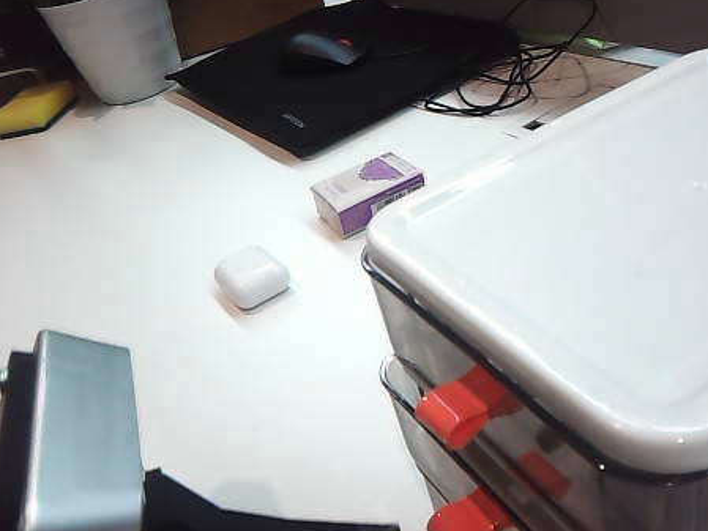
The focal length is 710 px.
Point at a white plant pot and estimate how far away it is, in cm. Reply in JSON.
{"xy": [117, 33], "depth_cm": 89.7}
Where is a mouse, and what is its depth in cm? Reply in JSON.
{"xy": [309, 52], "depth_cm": 79.1}
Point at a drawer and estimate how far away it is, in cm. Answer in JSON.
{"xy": [648, 522], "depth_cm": 15.9}
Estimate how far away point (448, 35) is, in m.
0.793
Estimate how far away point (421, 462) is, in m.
0.281
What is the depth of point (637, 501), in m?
0.156
